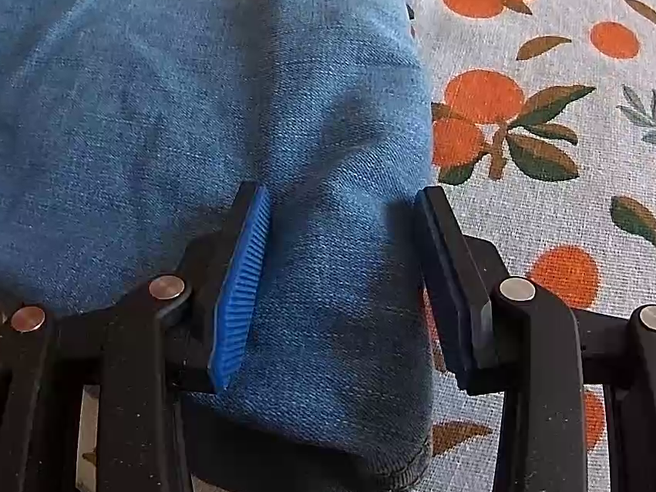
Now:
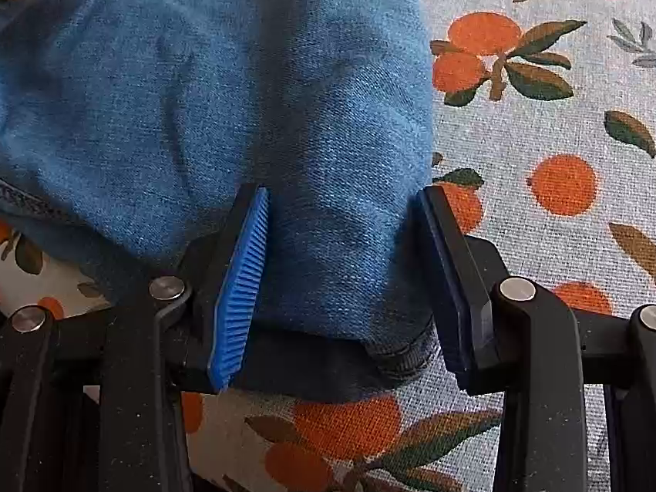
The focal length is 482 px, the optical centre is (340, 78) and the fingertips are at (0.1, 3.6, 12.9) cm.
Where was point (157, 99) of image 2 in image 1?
[120, 165]
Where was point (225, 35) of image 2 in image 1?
[198, 91]
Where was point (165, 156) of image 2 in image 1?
[124, 232]
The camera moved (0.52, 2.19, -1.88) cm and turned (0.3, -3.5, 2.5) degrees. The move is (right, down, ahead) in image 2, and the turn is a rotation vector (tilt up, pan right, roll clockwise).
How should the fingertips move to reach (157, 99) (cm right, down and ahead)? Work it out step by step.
Same point in image 1: (120, 165)
Lens distortion: too large to triangulate
Estimated depth ≈ 15.5 cm
Right of the camera ≈ -6.2 cm
Down from the camera ≈ 0.7 cm
From the fingertips = (right, down, depth) - fingertips = (-6.2, 0.7, 15.5) - (0.1, 3.6, 12.9) = (-6.3, -2.9, 2.6) cm
Between the fingers? no
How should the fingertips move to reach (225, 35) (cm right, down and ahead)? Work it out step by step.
Same point in image 1: (198, 91)
Lens distortion: small
With the camera's turn undone = (198, 91) rotated by (-0.3, 3.5, -2.5) degrees = (230, 99)
Disparity in y = 99 - 35 = 64 px
Pixels from centre = 99 - 78 = 21 px
Depth = (focal length × move down - pixels from centre × move ahead) / disparity = (482 × 2.19 - 21 × (-1.88)) / 64 = (1055.58 - (-39.48)) / 64 = 1095.06 / 64 = 17.1 cm
Right of the camera = (x - centre x) × depth / focal length = (225 - 340) × 17.1 / 482 = -4.1 cm
Down from the camera = (y - centre y) × depth / focal length = (35 - 78) × 17.1 / 482 = -1.5 cm
From the fingertips = (right, down, depth) - fingertips = (-4.1, -1.5, 17.1) - (0.1, 3.6, 12.9) = (-4.2, -5.1, 4.2) cm
Between the fingers? no
